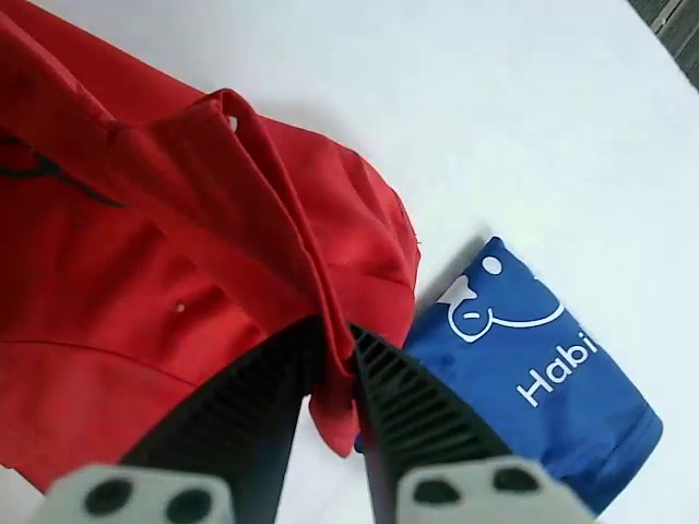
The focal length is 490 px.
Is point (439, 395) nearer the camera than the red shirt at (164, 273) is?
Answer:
yes
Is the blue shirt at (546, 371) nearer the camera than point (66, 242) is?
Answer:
no
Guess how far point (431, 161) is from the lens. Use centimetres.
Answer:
29.2
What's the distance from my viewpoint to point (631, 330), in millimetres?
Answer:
331
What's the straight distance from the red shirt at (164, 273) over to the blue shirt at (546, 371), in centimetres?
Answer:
22.5
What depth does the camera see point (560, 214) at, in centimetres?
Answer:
31.5
